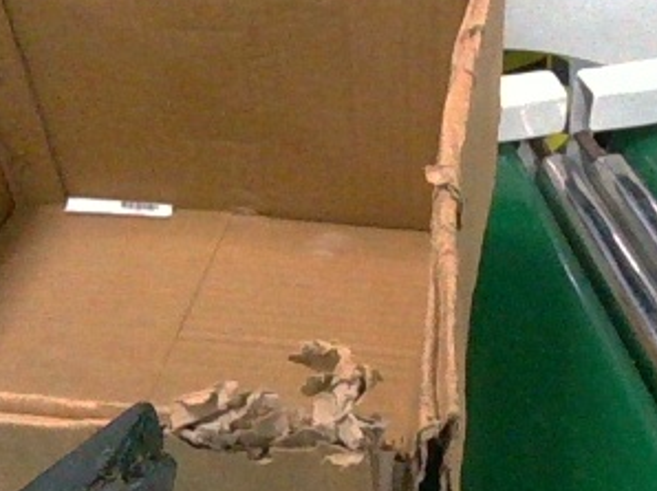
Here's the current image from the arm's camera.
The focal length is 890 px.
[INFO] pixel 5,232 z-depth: 0.578 meters
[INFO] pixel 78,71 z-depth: 0.529 meters
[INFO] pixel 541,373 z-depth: 0.482 meters
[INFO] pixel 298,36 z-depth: 0.481 meters
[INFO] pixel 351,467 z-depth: 0.197 meters
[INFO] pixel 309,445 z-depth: 0.196 meters
